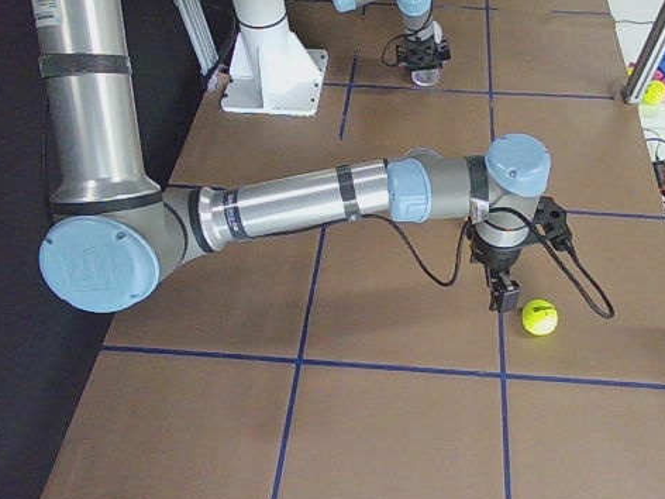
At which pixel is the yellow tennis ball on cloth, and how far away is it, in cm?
(655, 92), 155.1 cm
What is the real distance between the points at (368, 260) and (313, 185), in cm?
44.4
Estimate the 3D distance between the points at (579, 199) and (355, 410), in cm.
71.3
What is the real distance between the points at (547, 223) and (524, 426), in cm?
42.9
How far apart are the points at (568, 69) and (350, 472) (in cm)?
121.6
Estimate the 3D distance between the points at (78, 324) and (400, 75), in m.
1.021
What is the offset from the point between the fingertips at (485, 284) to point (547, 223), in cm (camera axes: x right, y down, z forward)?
6.7, -10.3, -12.8
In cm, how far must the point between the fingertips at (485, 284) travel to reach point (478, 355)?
22.9
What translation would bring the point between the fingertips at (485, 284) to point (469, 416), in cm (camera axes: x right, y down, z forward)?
-1.3, 25.7, 9.4
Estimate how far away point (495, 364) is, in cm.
101.9
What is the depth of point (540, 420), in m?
0.957
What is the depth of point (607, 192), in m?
1.263
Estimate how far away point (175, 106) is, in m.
1.489
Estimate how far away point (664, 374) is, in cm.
100.4
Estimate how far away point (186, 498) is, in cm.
88.8
